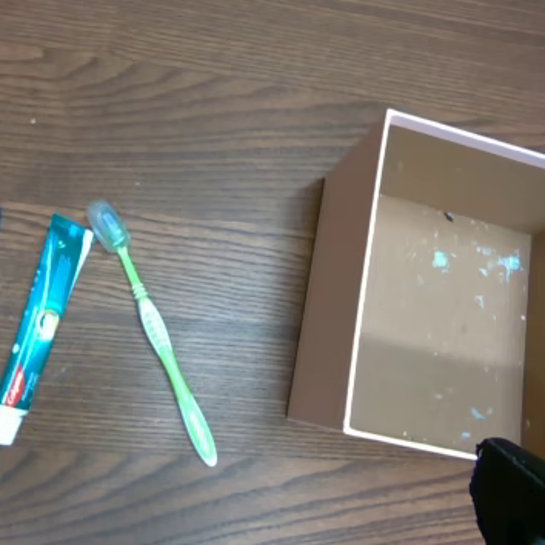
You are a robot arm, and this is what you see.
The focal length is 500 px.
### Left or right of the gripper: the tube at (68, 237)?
left

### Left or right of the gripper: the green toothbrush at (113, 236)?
left

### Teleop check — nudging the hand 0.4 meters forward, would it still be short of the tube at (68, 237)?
Nope.

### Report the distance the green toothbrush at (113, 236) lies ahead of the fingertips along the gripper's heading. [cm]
23.5

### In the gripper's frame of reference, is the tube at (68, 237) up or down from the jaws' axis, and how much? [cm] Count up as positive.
-4.8

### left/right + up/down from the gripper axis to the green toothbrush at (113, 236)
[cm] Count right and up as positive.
[-7.8, -4.7]

